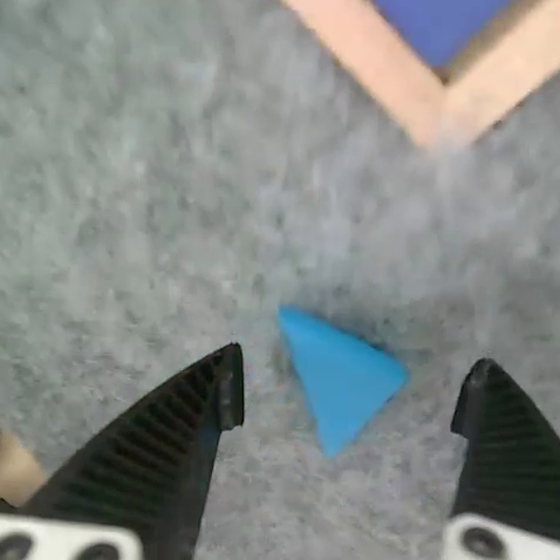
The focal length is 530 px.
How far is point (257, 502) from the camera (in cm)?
16.1
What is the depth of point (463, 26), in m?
0.093
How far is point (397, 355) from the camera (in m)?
0.131
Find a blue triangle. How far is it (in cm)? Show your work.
Location: (349, 378)
Edge pixels: (302, 383), (386, 354)
Span in pixels = √((386 − 302)² + (383 − 354)²) = 89 px
True span ≈ 2.1 cm
Distance from the camera = focal length × true span ÷ span in pixels = 530 × 2.1 ÷ 89 = 12.5 cm
